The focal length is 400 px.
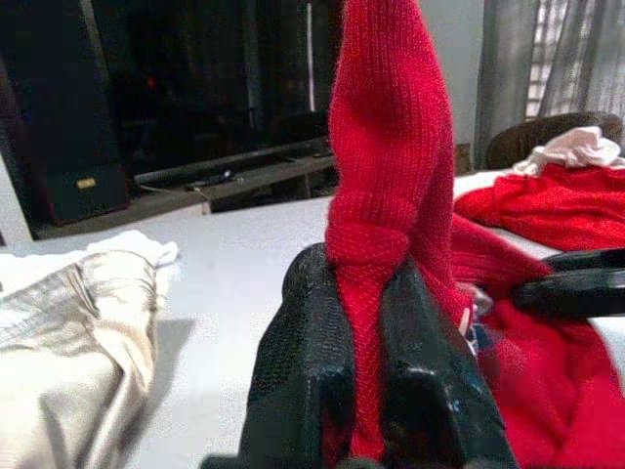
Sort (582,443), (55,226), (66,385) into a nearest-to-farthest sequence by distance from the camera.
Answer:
(582,443) < (66,385) < (55,226)

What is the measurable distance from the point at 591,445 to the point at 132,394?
0.876ft

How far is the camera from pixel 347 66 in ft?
0.250

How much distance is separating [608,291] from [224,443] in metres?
0.249

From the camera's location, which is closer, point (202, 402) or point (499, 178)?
point (202, 402)

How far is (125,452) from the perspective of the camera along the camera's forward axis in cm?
26.7

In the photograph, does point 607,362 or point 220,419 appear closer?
point 607,362

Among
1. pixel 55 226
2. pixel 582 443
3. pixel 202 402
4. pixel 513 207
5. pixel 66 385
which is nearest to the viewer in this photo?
pixel 582 443

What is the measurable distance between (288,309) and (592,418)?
0.636 ft

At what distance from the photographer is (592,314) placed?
0.679 feet

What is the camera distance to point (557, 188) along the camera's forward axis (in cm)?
58.8

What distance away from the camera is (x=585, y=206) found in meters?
0.525

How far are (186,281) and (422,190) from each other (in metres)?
0.502

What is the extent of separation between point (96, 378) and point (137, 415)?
6.2cm

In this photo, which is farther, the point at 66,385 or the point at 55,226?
the point at 55,226

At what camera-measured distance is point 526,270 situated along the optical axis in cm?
21.3

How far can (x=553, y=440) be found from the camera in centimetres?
17.9

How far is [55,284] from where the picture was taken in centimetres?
33.8

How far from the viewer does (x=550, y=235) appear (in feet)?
1.777

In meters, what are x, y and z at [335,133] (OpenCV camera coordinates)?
(0.005, -0.021, 0.082)

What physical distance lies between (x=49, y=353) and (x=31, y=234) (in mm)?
1040

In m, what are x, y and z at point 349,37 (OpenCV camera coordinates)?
(0.007, -0.037, 0.073)

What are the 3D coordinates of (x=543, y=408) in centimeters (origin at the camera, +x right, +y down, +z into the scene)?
(10.9, 8.2, 18.5)
